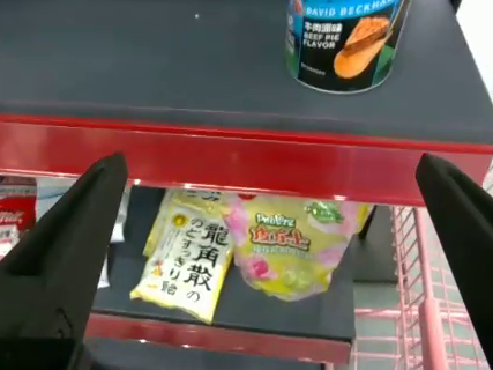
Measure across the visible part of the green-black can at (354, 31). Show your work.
True span ~ 5.9 cm
Edge pixels: (288, 31), (398, 31)
Apparent span = 398 - 288 = 110 px
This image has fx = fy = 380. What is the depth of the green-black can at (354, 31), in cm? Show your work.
Depth = focal length * true span / apparent span = 380 * 5.9 / 110 = 20.4 cm
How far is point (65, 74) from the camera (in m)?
0.245
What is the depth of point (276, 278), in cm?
53.5
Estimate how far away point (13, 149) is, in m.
0.233
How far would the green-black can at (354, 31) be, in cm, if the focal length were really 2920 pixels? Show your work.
Depth = focal length * true span / apparent span = 2920 * 5.9 / 110 = 156.6 cm
